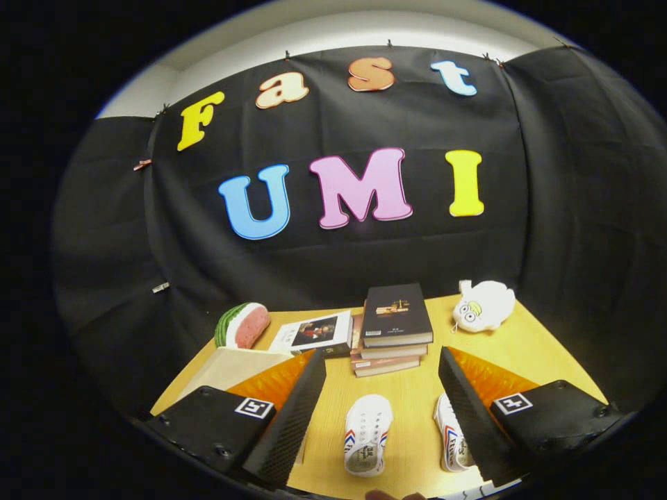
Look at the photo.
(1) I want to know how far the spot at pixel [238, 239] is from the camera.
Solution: It's roughly 101.0 cm from the lens.
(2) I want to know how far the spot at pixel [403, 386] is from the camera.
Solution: It's roughly 42.4 cm from the lens.
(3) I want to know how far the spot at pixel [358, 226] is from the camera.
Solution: It's roughly 91.4 cm from the lens.
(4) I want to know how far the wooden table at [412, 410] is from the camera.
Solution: It's roughly 34.3 cm from the lens.
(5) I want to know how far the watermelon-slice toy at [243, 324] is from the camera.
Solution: It's roughly 70.4 cm from the lens.
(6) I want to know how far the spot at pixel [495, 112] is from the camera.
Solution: It's roughly 66.8 cm from the lens.
